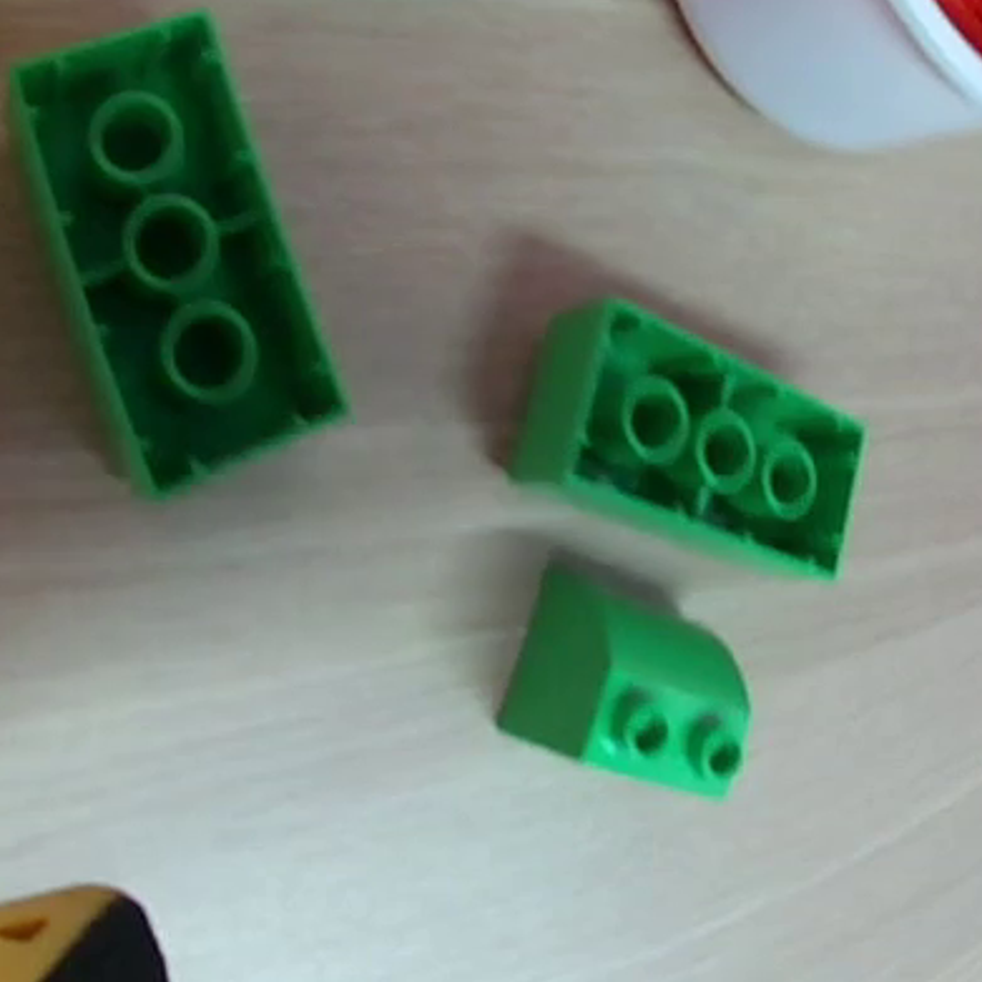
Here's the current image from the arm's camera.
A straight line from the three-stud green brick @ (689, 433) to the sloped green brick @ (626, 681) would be 0.045 m long.
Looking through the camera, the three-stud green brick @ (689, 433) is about 0.181 m away.
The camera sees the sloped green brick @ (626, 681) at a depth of 0.162 m.
